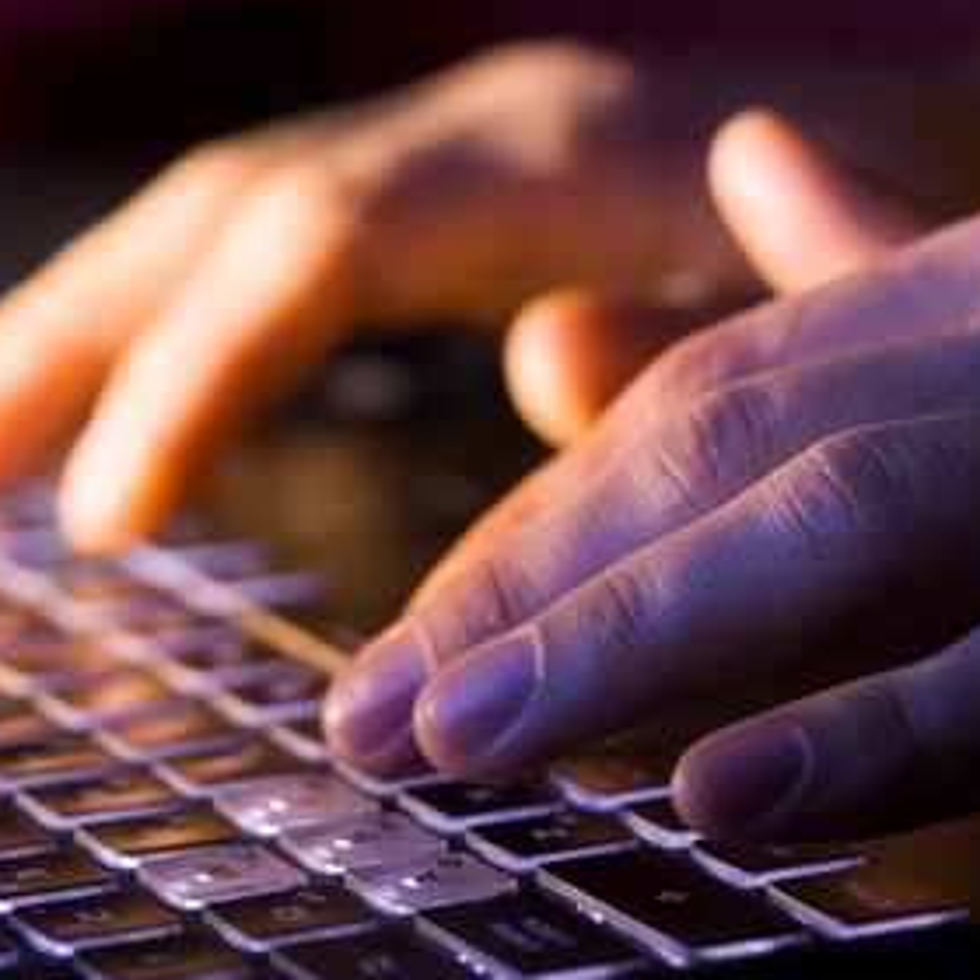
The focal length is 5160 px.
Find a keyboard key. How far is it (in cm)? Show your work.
Position in the image: (673, 904)
Endpoints: (544, 873), (806, 939)
Apparent span = sqrt((806 - 544)^2 + (939 - 873)^2) = 270 px
Physical span: about 2.2 cm
Depth = focal length * physical span / apparent span = 5160 * 2.2 / 270 = 42.0 cm
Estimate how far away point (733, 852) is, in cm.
43.1
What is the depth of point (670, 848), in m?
0.435
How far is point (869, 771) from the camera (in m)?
0.432
